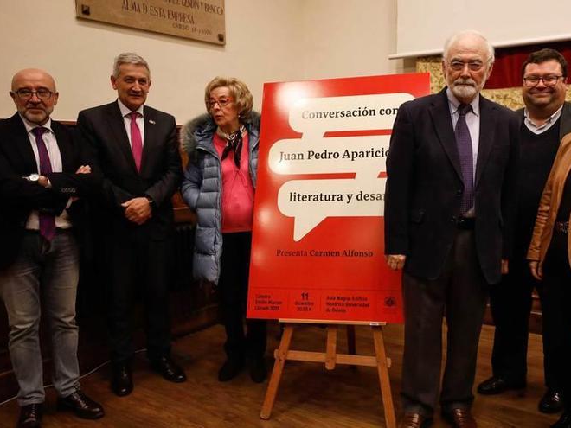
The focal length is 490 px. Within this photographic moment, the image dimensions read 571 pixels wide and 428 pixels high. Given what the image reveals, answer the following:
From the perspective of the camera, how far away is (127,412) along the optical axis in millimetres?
2307

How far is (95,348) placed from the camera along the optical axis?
9.21 feet

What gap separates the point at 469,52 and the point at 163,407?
2009 mm

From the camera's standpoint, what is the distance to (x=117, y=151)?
2.38m

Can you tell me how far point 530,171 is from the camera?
6.97ft

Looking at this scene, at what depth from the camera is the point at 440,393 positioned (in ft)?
6.97

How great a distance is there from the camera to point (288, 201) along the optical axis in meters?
2.19

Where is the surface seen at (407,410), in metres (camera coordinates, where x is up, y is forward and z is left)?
(-0.80, 1.97, -0.49)

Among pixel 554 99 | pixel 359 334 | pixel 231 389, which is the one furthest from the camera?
pixel 359 334

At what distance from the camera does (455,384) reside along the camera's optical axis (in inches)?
78.4

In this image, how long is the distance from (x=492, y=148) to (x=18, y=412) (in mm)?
2352

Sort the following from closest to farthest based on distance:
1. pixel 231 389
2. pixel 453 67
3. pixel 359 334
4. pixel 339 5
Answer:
pixel 453 67 < pixel 231 389 < pixel 359 334 < pixel 339 5

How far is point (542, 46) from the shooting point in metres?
3.10

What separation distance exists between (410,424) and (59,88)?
2.37 metres

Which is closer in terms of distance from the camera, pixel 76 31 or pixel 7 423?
pixel 7 423

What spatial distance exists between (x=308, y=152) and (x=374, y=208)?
385mm

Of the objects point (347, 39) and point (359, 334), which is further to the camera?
point (347, 39)

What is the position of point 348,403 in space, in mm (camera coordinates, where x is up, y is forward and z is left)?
(-889, 2305, -296)

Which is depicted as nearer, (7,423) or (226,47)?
(7,423)

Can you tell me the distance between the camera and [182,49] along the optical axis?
131 inches

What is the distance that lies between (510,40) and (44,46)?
9.05 feet

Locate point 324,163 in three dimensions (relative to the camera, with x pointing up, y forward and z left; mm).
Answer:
(219, 2151, -174)

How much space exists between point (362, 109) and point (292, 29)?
2.37 m
